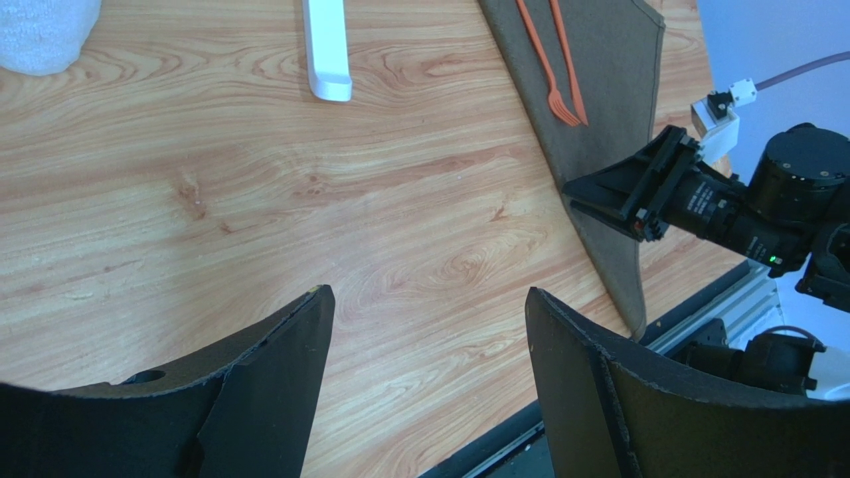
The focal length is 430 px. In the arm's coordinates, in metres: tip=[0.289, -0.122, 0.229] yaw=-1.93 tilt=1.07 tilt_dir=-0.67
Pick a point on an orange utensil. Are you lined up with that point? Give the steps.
Orange utensil: at (559, 108)
Where the gripper would land, going straight down: (292, 293)
Offset right in the image ≈ 0.288 m
Offset up in the image ≈ 0.217 m
Image right, in the arm's axes = (cos(yaw), sin(yaw)) = (cos(-1.93), sin(-1.93)) = (-0.352, -0.936)
Image up, in the arm's axes = (-sin(yaw), cos(yaw)) = (0.936, -0.352)
Move = offset right · image right + offset up · image up = 0.288 · (-0.352, -0.936) + 0.217 · (0.936, -0.352) = (0.102, -0.346) m
Target = tip + move = (0.289, -0.122) + (0.102, -0.346) = (0.391, -0.468) m
Length of the move = √(0.102² + (-0.346)²) = 0.361 m
Lined up (within 0.02 m)? 0.361 ≥ 0.02, so no
